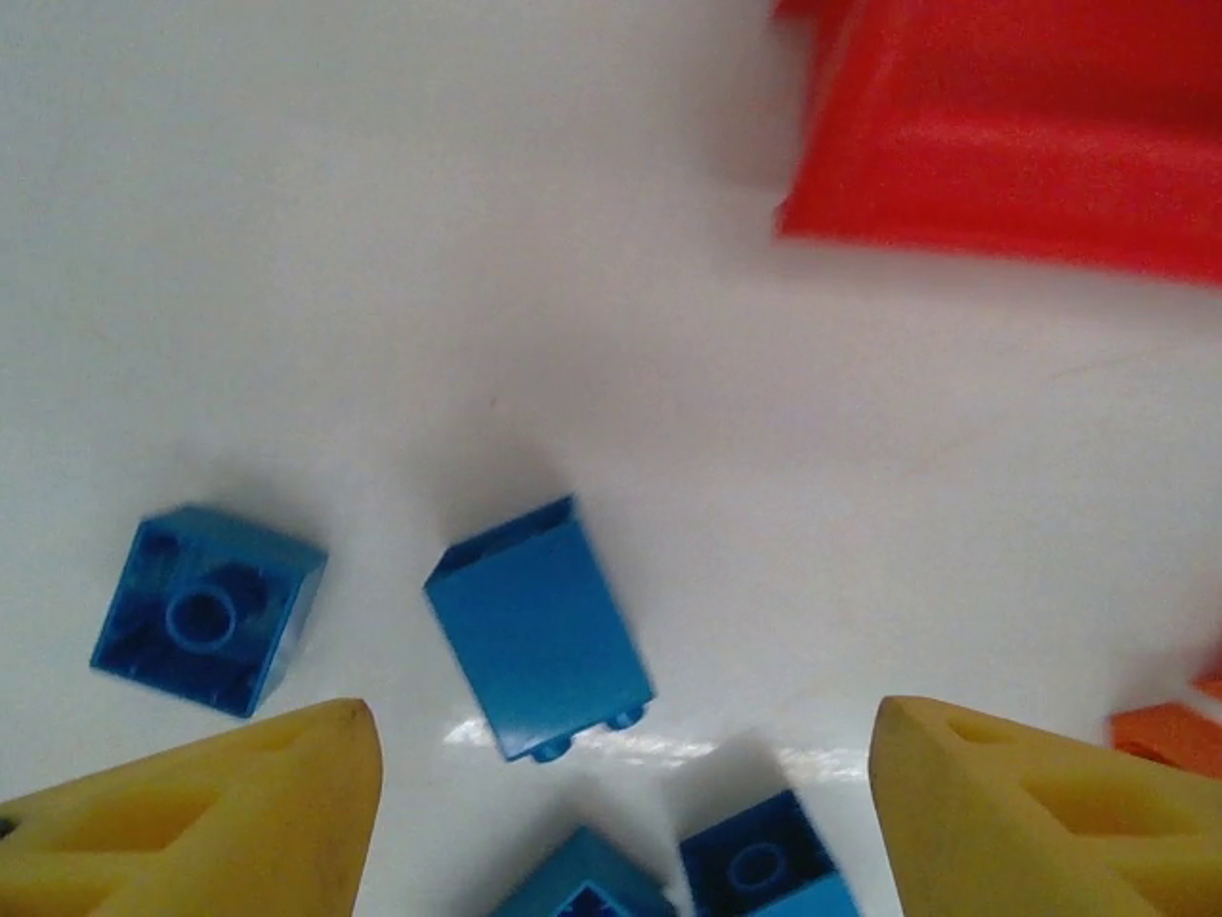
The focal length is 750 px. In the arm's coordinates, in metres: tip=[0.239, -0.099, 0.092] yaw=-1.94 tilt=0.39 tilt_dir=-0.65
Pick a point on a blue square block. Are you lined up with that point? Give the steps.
Blue square block: pixel (214, 593)
Where the gripper would land: (595, 624)
Offset right in the image ≈ -0.073 m
Offset up in the image ≈ 0.006 m
Image right, in the arm's axes = (cos(yaw), sin(yaw)) = (cos(-1.94), sin(-1.94)) = (-0.361, -0.933)
Image up, in the arm's axes = (-sin(yaw), cos(yaw)) = (0.933, -0.361)
Move = offset right × image right + offset up × image up = -0.073 × (-0.361, -0.933) + 0.006 × (0.933, -0.361) = (0.032, 0.066) m
Goal = tip + move = (0.239, -0.099) + (0.032, 0.066) = (0.271, -0.033) m
Length of the move = √(0.032² + 0.066²) = 0.073 m
Lined up (within 0.02 m)? 0.073 ≥ 0.02, so no
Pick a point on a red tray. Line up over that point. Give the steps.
Red tray: pixel (1033, 128)
Where the gripper would land: (595, 624)
Offset right in the image ≈ 0.073 m
Offset up in the image ≈ 0.086 m
Image right, in the arm's axes = (cos(yaw), sin(yaw)) = (cos(-1.94), sin(-1.94)) = (-0.361, -0.933)
Image up, in the arm's axes = (-sin(yaw), cos(yaw)) = (0.933, -0.361)
Move = offset right × image right + offset up × image up = 0.073 × (-0.361, -0.933) + 0.086 × (0.933, -0.361) = (0.054, -0.099) m
Goal = tip + move = (0.239, -0.099) + (0.054, -0.099) = (0.293, -0.198) m
Length of the move = √(0.054² + (-0.099)²) = 0.113 m
Already lined up (within 0.02 m)? 0.113 ≥ 0.02, so no
